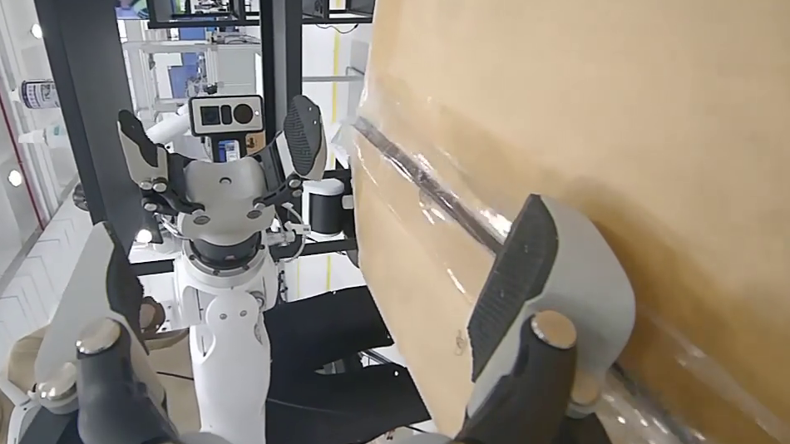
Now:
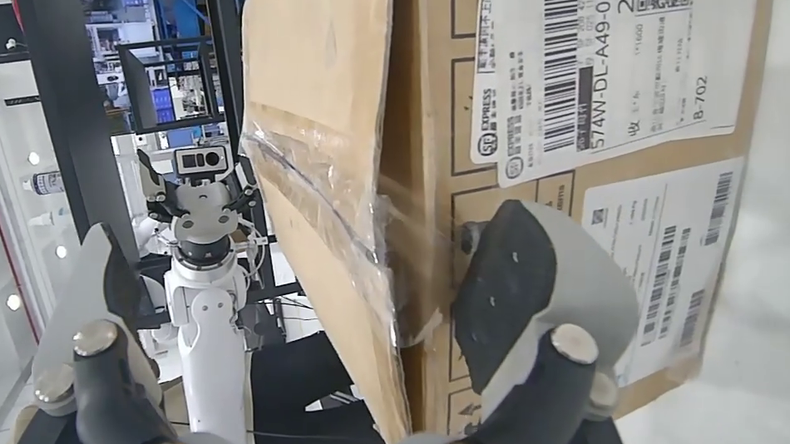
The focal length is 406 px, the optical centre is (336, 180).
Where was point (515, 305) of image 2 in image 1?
on the gripper
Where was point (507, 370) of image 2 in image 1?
on the gripper
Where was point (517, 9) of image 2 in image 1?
out of view
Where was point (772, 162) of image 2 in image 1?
out of view
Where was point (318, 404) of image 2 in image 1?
[331, 367]
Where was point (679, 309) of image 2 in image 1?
out of view
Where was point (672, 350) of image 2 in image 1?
out of view
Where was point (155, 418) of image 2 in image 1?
on the gripper
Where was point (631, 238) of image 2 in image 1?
out of view
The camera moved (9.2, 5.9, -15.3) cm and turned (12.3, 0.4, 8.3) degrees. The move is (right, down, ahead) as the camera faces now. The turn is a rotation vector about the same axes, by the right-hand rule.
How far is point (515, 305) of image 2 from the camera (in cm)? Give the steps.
Same point in image 1: it moves with the camera, so can't triangulate
Depth ≈ 8.0 cm
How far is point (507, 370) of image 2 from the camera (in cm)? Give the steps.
Same point in image 1: it moves with the camera, so can't triangulate
Depth ≈ 7.2 cm
